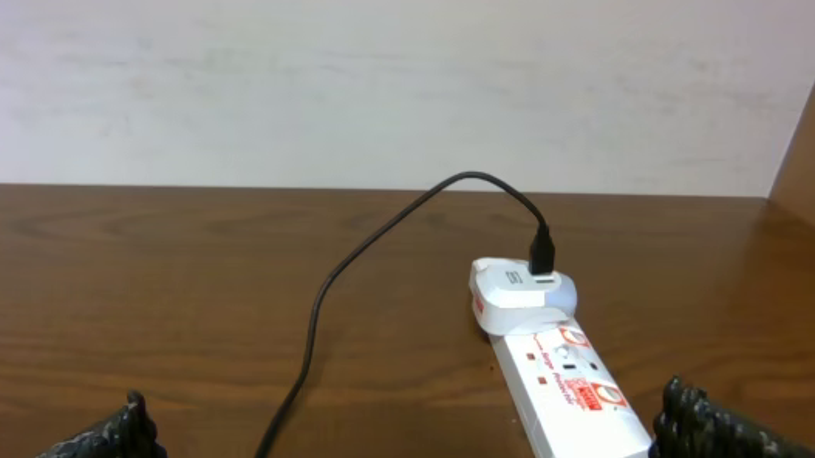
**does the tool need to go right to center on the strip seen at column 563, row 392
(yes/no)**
yes

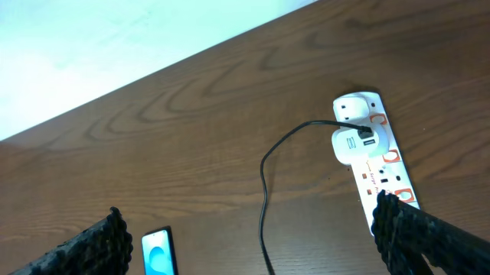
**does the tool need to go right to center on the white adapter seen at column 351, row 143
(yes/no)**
yes

